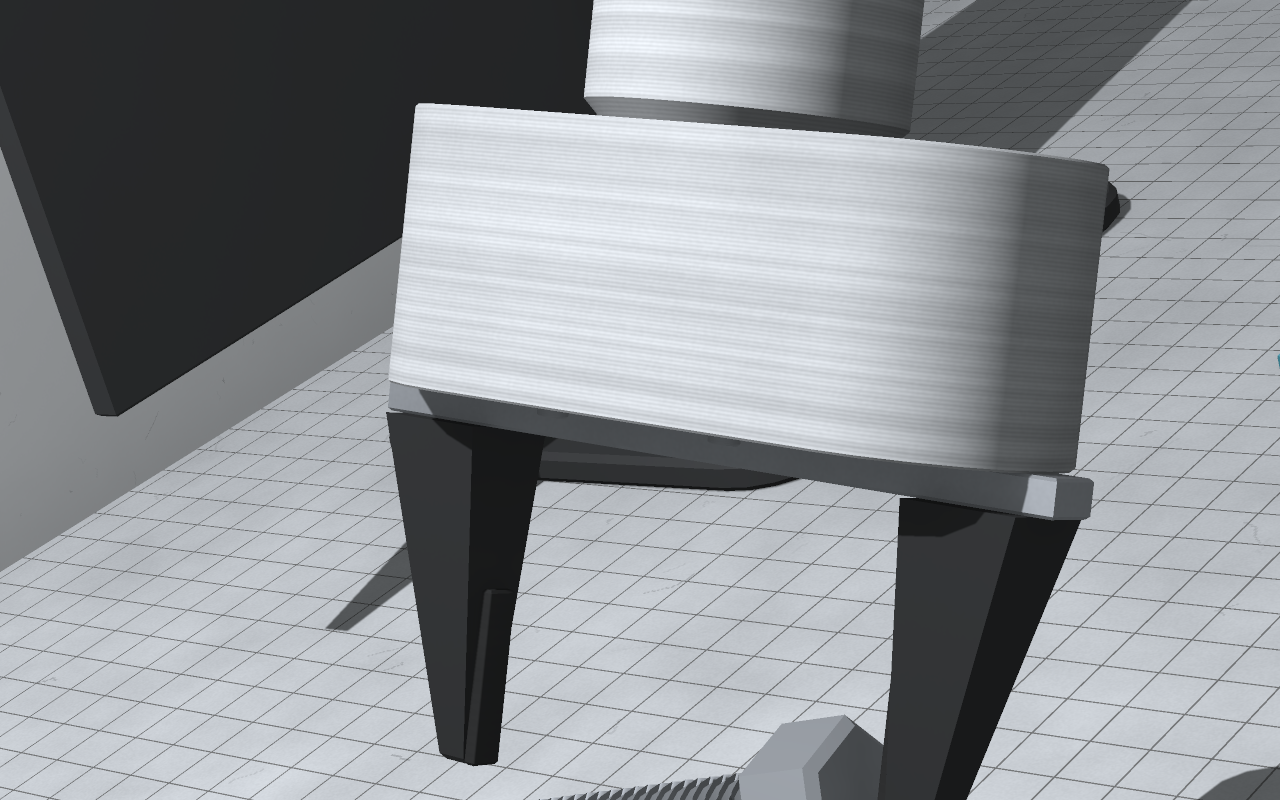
sensor-to-pixel 694,639 distance: 77.6 cm.
farther of pixel 1208,731 and pixel 398,129: Pixel 398,129.
measured depth of pixel 988,223: 41.6 cm.
distance between pixel 1119,409 and pixel 395,519: 22.3 cm.
